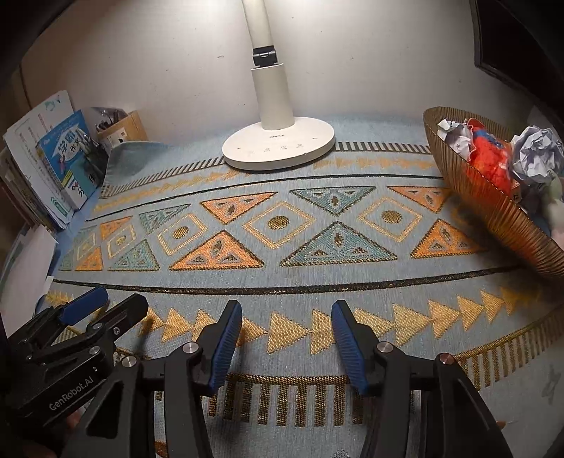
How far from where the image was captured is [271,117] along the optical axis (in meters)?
0.27

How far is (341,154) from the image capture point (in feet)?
0.80

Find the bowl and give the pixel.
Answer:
(494, 218)

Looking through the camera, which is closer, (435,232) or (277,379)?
(277,379)

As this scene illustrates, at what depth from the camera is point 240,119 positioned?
33.6 cm

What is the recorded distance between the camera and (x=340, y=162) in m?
0.23

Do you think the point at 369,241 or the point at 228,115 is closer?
the point at 369,241

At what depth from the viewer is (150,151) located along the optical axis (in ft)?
1.08

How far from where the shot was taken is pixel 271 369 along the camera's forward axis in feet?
0.37

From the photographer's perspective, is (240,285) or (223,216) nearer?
(240,285)

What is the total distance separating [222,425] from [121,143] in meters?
0.43

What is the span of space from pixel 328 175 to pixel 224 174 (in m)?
0.13

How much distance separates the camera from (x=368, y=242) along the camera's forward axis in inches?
6.22

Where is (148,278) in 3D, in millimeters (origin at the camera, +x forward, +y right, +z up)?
(169, -123, -26)

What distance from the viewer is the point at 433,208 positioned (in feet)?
0.56

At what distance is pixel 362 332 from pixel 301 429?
0.216ft

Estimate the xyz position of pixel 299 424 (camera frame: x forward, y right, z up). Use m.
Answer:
(0.090, 0.008, -0.095)

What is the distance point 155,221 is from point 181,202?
0.04 m
